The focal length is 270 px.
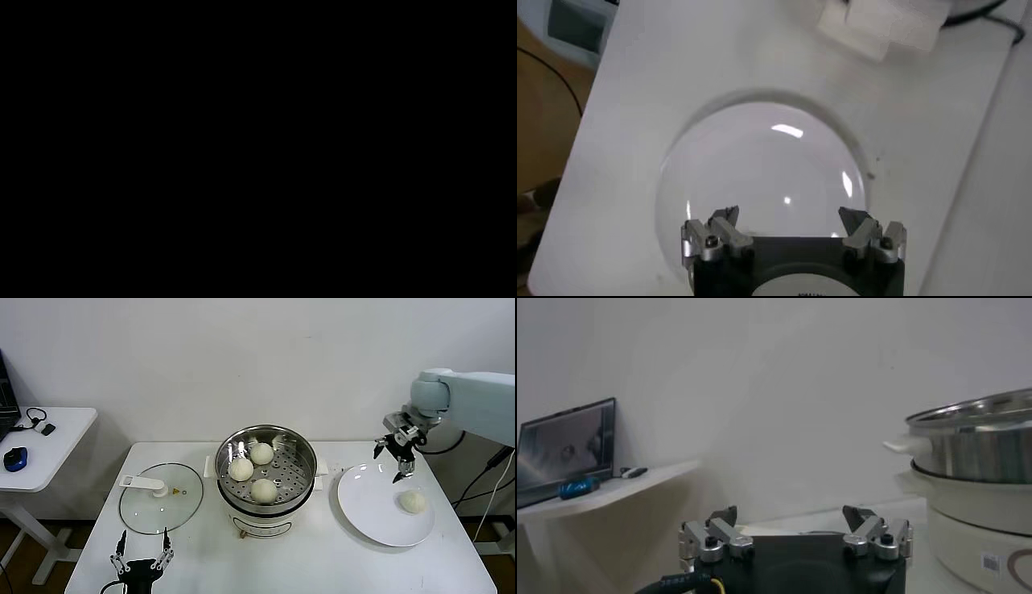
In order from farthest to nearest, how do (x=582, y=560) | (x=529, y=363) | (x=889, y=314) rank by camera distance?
(x=582, y=560), (x=529, y=363), (x=889, y=314)

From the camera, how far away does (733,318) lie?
0.694 metres

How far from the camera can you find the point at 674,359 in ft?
2.425

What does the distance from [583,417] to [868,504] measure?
86.4 centimetres

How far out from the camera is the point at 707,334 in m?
0.712

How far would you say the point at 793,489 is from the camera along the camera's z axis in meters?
0.737

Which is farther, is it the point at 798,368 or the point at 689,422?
the point at 689,422

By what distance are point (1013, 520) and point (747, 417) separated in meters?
0.583

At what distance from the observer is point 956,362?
0.616 m

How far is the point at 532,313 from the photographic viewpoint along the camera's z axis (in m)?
0.798

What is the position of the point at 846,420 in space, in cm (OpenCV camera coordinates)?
(17.9, -7.2, 68.2)

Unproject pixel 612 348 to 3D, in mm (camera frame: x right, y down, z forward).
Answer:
(-483, -293, 767)

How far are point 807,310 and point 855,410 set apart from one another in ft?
0.908

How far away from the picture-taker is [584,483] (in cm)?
48.4

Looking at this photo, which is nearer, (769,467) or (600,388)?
(769,467)

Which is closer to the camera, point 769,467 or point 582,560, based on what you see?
point 769,467

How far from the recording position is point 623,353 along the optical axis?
76.3 cm

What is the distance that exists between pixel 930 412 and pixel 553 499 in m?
0.728

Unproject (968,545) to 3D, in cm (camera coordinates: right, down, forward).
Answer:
(22.6, 11.4, 30.8)

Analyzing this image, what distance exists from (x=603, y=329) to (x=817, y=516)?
0.811 m

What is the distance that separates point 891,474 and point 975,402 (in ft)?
0.898

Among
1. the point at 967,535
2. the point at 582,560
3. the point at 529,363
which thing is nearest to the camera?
the point at 967,535

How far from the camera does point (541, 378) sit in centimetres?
82.4
